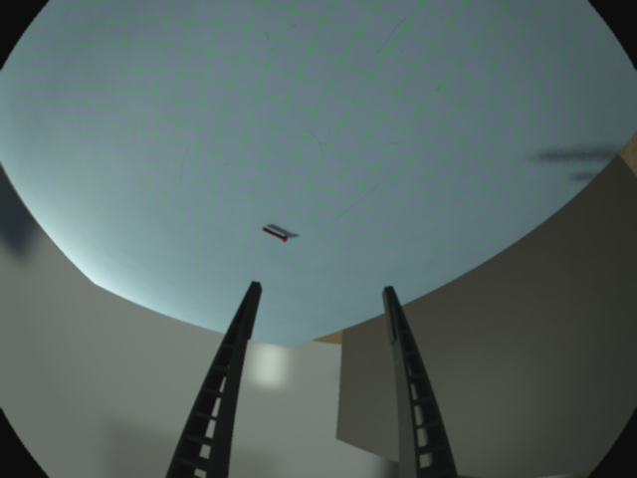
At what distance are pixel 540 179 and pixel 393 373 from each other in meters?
0.698

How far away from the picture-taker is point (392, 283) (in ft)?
0.943

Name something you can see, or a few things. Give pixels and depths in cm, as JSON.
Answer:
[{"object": "bolt", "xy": [276, 234], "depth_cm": 20.9}]

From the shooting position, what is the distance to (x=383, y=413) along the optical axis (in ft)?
1.847

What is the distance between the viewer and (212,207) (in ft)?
0.621

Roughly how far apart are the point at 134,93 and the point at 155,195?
0.108 meters

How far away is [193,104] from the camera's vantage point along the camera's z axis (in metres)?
0.109

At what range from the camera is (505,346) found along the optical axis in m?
0.326

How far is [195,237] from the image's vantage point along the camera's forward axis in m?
0.233

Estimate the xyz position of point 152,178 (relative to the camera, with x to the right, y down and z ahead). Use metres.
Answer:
(-0.151, -0.055, 0.160)

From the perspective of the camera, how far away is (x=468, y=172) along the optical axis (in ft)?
0.444

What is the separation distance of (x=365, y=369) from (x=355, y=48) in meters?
0.911

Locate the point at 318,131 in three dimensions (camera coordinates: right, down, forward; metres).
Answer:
(0.000, -0.066, 0.126)

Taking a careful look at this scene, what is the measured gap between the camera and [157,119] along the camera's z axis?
114mm

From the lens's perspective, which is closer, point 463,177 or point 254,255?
point 463,177

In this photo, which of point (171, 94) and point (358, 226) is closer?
point (171, 94)

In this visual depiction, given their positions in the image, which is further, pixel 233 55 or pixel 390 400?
pixel 390 400

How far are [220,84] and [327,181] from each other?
10.0 centimetres
